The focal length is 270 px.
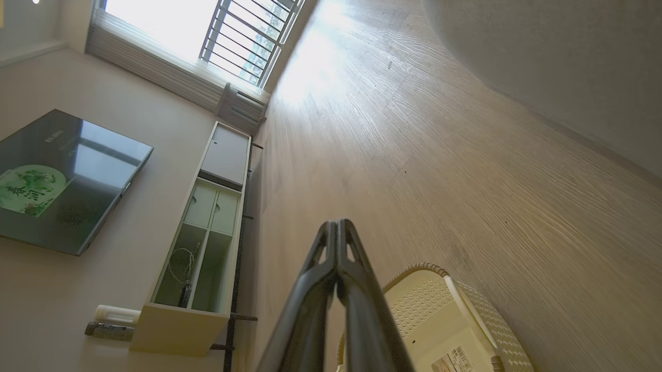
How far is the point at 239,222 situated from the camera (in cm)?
176.5

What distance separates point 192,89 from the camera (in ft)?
11.077

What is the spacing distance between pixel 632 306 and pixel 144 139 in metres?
3.070

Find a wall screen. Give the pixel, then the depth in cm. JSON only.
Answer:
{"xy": [57, 179], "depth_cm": 164.9}

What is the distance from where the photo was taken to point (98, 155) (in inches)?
76.90

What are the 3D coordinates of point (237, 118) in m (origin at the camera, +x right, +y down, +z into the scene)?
(-1.201, -0.863, 3.495)

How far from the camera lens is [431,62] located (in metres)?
0.844

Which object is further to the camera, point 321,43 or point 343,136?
point 321,43

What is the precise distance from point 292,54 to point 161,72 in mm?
1593

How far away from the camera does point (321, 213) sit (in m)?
1.156

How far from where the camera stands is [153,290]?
1.219 metres

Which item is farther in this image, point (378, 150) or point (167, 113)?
point (167, 113)

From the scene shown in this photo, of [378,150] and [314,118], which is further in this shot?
[314,118]

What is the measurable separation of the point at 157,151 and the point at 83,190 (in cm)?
83.3

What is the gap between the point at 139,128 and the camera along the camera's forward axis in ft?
8.439

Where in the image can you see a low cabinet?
(204,251)

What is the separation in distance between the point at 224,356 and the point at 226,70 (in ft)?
11.134

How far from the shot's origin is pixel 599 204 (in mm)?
381

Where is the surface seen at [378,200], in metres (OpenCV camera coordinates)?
(0.148, 0.047, 0.840)
